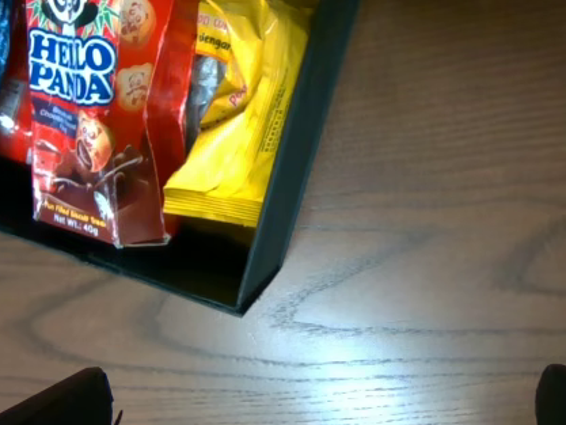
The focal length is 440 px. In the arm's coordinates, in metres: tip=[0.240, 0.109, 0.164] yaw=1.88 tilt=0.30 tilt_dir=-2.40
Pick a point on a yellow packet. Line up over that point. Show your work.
Yellow packet: pixel (254, 29)
Where the gripper would land: (356, 251)
Gap right in the image ≈ -0.040 m
Gap up in the image ≈ 0.107 m
Image right, in the arm's axes = (cos(yaw), sin(yaw)) = (cos(1.88), sin(1.88)) = (-0.304, 0.953)
Image up, in the arm's axes = (-sin(yaw), cos(yaw)) = (-0.953, -0.304)
Move = gap right × image right + gap up × image up = -0.040 × (-0.304, 0.953) + 0.107 × (-0.953, -0.304) = (-0.090, -0.071) m
New position = tip + move = (0.240, 0.109) + (-0.090, -0.071) = (0.150, 0.038) m
Distance to move = √((-0.090)² + (-0.071)²) = 0.115 m
Already lined up (within 0.02 m)? 0.115 ≥ 0.02, so no
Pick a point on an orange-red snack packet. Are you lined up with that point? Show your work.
Orange-red snack packet: pixel (111, 44)
Where the gripper would land: (356, 251)
Gap right in the image ≈ -0.096 m
Gap up in the image ≈ 0.100 m
Image right, in the arm's axes = (cos(yaw), sin(yaw)) = (cos(1.88), sin(1.88)) = (-0.304, 0.953)
Image up, in the arm's axes = (-sin(yaw), cos(yaw)) = (-0.953, -0.304)
Move = gap right × image right + gap up × image up = -0.096 × (-0.304, 0.953) + 0.100 × (-0.953, -0.304) = (-0.066, -0.122) m
New position = tip + move = (0.240, 0.109) + (-0.066, -0.122) = (0.174, -0.013) m
Distance to move = √((-0.066)² + (-0.122)²) = 0.139 m
Lined up (within 0.02 m)? 0.139 ≥ 0.02, so no
